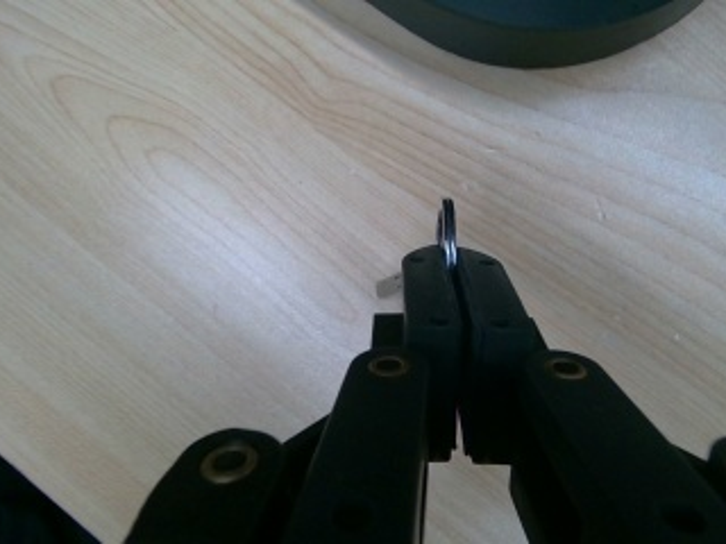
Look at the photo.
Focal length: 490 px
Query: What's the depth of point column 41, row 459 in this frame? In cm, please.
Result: Maybe 21.1 centimetres.
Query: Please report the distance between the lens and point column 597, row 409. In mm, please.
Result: The depth is 61 millimetres.
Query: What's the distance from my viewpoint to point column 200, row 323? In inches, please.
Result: It's roughly 7.6 inches from the lens.
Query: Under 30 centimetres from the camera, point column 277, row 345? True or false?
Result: true
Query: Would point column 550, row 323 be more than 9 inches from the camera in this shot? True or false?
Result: false
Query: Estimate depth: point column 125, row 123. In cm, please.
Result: I'd estimate 20.0 centimetres.
